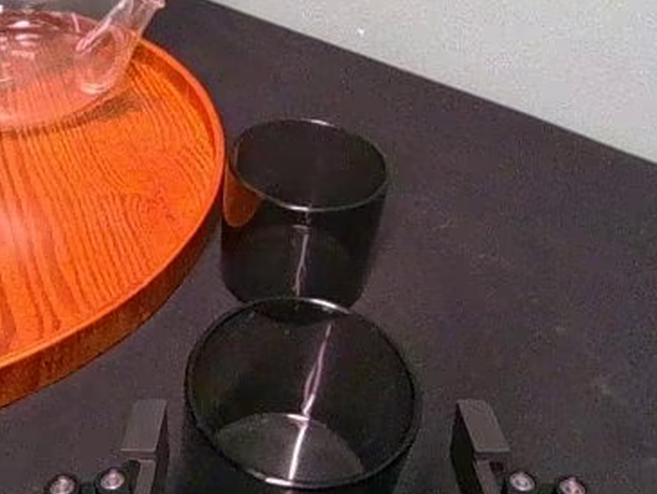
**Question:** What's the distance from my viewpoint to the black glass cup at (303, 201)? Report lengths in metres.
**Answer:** 0.329

